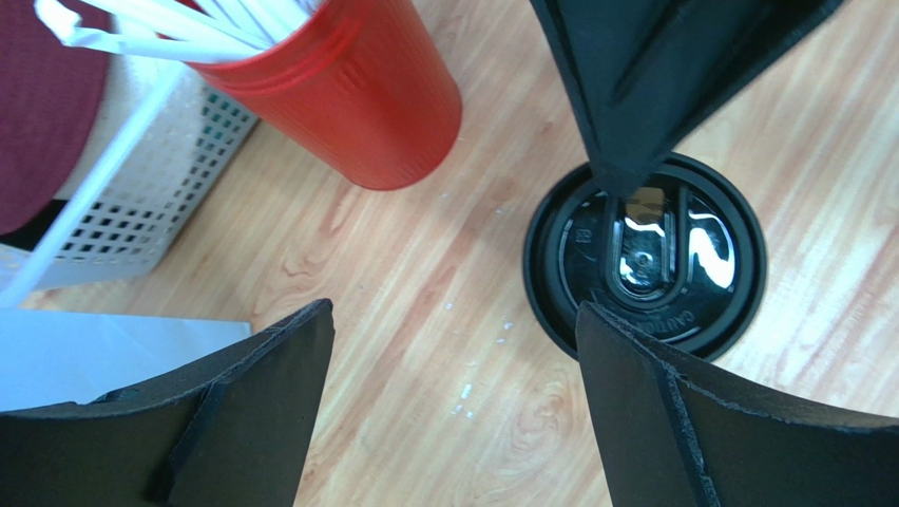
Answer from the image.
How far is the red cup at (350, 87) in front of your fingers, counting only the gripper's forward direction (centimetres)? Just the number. 11.4
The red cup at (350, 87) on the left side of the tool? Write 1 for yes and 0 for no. 1
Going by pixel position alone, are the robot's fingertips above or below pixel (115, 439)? above
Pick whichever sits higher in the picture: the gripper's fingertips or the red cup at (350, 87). the red cup at (350, 87)
